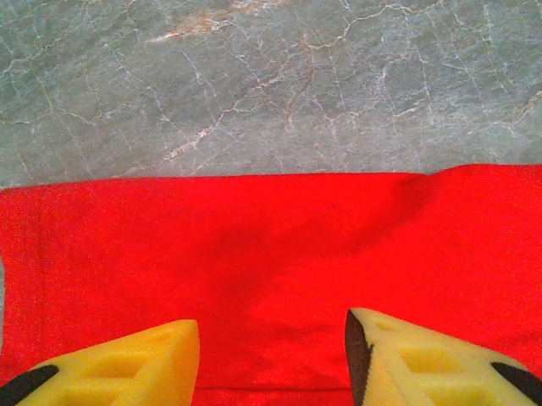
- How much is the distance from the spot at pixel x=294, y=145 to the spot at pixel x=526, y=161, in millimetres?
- about 97 mm
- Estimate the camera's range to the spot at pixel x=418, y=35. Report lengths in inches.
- about 5.6 in
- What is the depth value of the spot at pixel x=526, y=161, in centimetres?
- about 13.7 cm
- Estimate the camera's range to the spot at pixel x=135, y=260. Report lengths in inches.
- about 5.8 in
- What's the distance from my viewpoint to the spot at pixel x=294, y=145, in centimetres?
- about 14.7 cm
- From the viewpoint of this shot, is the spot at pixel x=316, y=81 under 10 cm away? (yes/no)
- no
